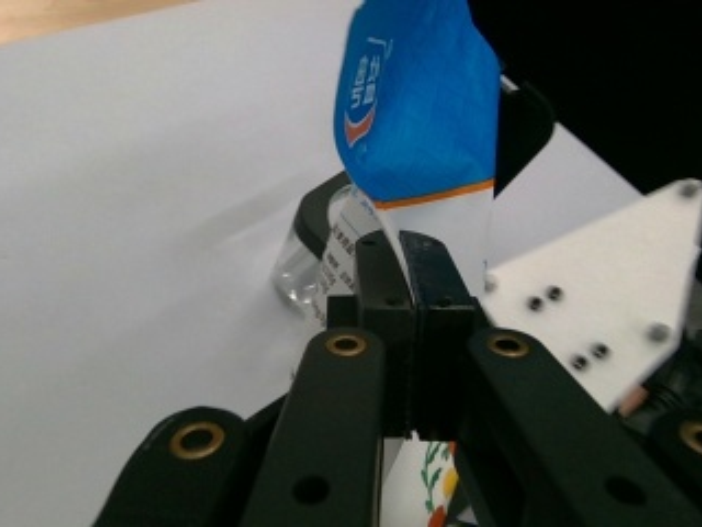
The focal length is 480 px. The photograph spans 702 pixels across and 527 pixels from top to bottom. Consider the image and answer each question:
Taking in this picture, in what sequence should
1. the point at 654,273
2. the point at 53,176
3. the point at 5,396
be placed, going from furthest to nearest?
1. the point at 53,176
2. the point at 5,396
3. the point at 654,273

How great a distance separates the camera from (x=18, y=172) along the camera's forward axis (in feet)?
0.978

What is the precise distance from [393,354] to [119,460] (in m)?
0.214

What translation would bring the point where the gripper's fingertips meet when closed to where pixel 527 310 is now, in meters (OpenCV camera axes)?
(0.046, 0.013, 0.037)

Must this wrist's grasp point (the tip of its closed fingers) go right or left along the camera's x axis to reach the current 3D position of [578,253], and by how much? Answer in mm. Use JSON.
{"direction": "right", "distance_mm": 63}

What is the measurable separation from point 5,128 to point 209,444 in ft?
1.135

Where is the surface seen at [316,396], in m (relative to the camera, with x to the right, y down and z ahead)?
(-0.005, 0.018, 0.064)

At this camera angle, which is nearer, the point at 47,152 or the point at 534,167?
the point at 47,152

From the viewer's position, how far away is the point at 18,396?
0.237 m

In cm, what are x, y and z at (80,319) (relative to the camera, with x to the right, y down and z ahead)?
(-15.2, 3.1, 26.5)

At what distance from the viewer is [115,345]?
26.4 cm

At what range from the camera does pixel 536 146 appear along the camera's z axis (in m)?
0.246

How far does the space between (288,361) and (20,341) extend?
14.4 centimetres

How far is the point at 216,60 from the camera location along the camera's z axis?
40.8 cm

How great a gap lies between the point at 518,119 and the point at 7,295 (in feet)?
0.954

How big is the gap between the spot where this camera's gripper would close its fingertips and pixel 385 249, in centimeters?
0.6

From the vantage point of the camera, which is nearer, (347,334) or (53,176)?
(347,334)

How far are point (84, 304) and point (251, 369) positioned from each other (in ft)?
0.334

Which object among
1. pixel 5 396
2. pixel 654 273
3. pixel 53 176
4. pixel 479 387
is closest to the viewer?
pixel 479 387

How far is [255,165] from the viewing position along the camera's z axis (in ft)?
1.190

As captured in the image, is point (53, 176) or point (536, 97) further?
point (53, 176)

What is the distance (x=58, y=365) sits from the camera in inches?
9.82

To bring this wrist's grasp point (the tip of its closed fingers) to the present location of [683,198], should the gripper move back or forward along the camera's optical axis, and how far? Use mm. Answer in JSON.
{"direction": "forward", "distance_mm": 43}

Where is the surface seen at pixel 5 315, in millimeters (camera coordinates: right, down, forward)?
(-186, 28, 254)

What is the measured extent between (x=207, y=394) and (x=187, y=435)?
222 millimetres

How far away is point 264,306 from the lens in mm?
306

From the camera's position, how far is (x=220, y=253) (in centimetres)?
31.5
